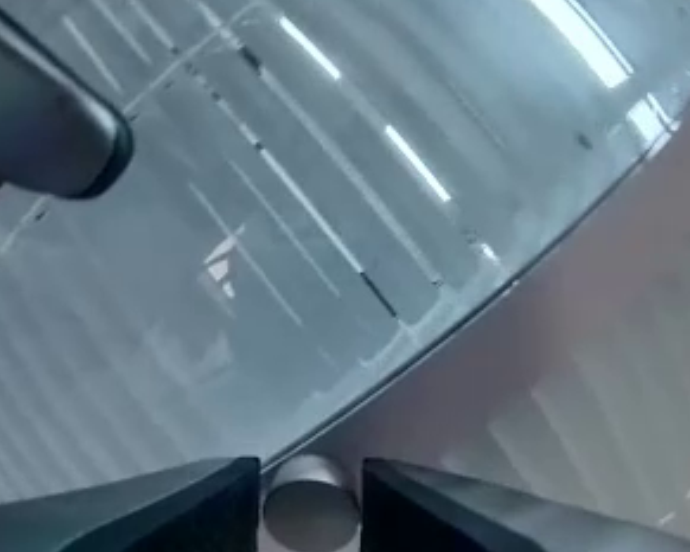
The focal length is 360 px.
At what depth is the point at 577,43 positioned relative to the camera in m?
0.148

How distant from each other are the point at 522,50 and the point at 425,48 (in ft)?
0.156

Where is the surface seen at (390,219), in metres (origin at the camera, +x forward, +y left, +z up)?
(0.145, -0.018, 0.023)

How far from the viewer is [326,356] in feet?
0.483

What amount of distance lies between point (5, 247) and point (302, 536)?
19.8 cm

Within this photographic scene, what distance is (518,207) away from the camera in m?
0.145

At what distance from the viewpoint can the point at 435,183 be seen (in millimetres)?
144

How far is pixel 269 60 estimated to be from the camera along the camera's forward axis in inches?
5.64

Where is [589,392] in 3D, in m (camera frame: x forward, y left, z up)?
(0.142, -0.110, -0.051)

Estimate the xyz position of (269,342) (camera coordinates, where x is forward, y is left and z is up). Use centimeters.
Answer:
(14.7, 3.2, -2.8)

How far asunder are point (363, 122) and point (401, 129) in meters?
0.016

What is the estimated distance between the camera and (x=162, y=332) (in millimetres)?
145

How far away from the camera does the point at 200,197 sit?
0.146 meters

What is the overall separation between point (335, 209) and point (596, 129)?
5.08 inches

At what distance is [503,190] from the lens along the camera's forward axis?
145 mm

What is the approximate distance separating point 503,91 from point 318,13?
3.54 inches

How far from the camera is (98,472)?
14.3 centimetres

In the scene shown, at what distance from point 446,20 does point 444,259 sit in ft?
0.366
